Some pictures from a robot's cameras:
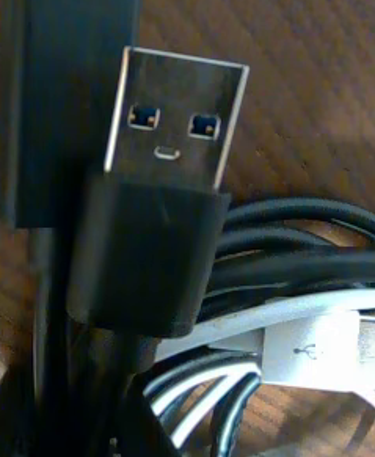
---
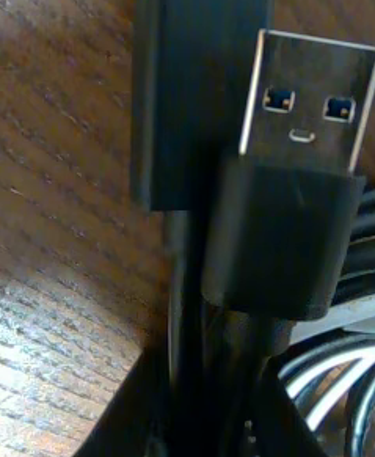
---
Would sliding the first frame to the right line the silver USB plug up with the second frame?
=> Yes
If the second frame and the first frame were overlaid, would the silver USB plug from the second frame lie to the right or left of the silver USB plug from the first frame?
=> Right
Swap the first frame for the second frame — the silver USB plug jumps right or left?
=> Right
